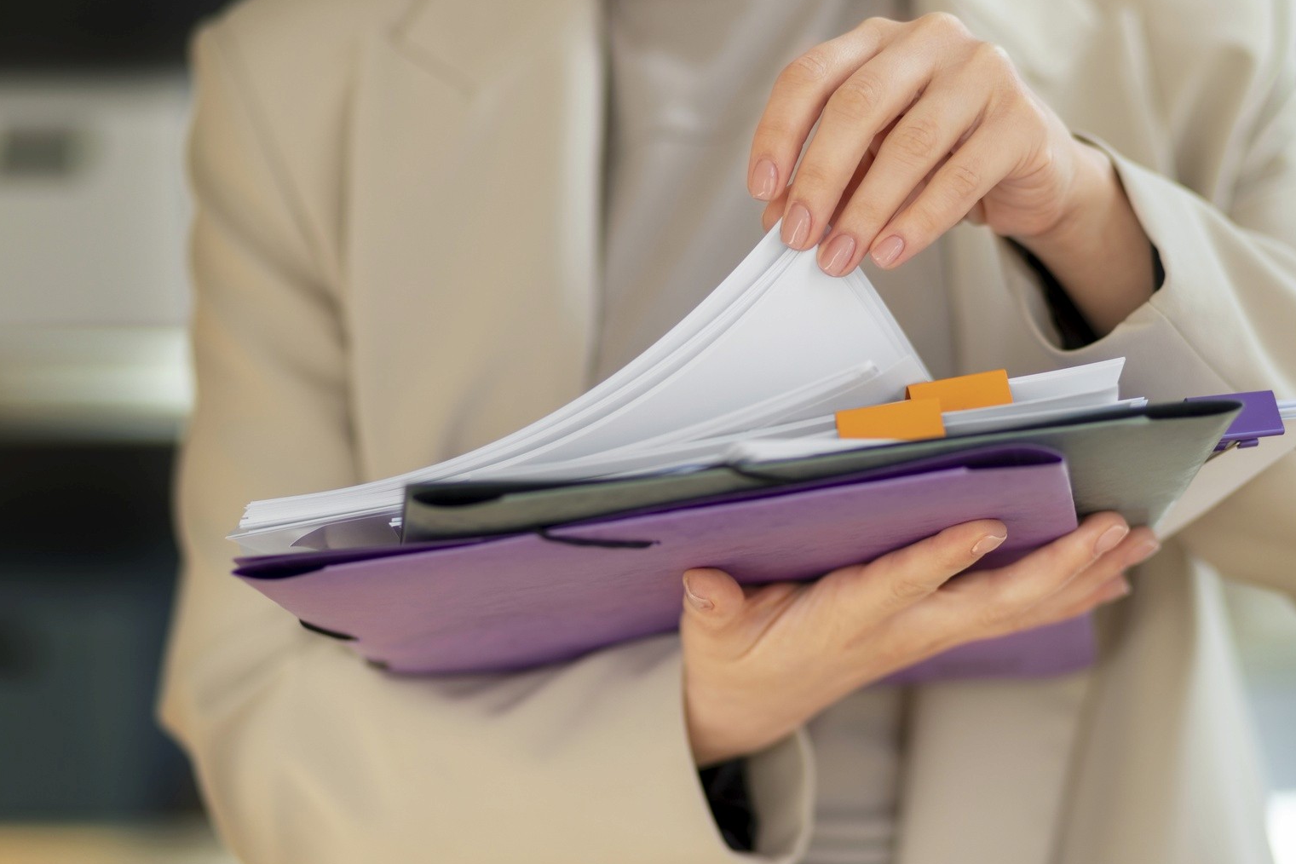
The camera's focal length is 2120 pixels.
(1) What distance separates the stack of paper @ 746,489 from the camera, in centimeters?
Solution: I'd estimate 67.7 cm.
(2) Tell me if the purple folder @ 651,564 is beyond 40 cm from the camera.
Solution: yep
(3) Report the depth value at pixel 803,199. Report lengths in centimeters.
Solution: That's 71.0 cm.
(4) What's the depth of pixel 282,243 in this frame, in centimeters?
Solution: Looks like 98.5 cm.
(5) Estimate how far from the lens pixel 352,343 is. Report lengths in centimeters.
Solution: 96.9 cm, roughly.
(6) Tell me the distance from the viewpoint to pixel 1141,848. Report lengths in centimeters.
Solution: About 91.3 cm from the camera.
(7) How far is the stack of paper @ 746,489 to the purple folder @ 651,564, in centimeters?
Solution: About 7.3 cm.
